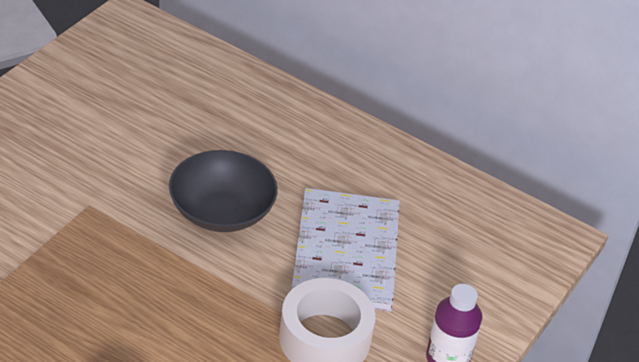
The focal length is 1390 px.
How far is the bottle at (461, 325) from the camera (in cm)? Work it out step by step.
Real span ~ 5.2 cm
Endpoints: (434, 319), (478, 330)
Span in pixels = sqrt((478 - 434)**2 + (330 - 319)**2) = 45 px
Distance from the camera = focal length * real span / span in pixels = 1390 * 5.2 / 45 = 160.6 cm
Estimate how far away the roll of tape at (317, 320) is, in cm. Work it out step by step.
Real span ~ 11.0 cm
Endpoints: (281, 320), (374, 320)
Span in pixels = 374 - 281 = 93 px
Distance from the camera = focal length * real span / span in pixels = 1390 * 11.0 / 93 = 164.4 cm
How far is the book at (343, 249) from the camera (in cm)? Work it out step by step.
Real span ~ 12.5 cm
Endpoints: (297, 243), (395, 256)
Span in pixels = sqrt((395 - 297)**2 + (256 - 243)**2) = 99 px
Distance from the camera = focal length * real span / span in pixels = 1390 * 12.5 / 99 = 175.5 cm
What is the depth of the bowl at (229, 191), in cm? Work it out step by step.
Real span ~ 13.7 cm
Endpoints: (169, 191), (276, 191)
Span in pixels = 276 - 169 = 107 px
Distance from the camera = focal length * real span / span in pixels = 1390 * 13.7 / 107 = 178.0 cm
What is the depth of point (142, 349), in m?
1.623
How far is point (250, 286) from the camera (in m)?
1.715
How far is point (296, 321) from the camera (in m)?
1.614
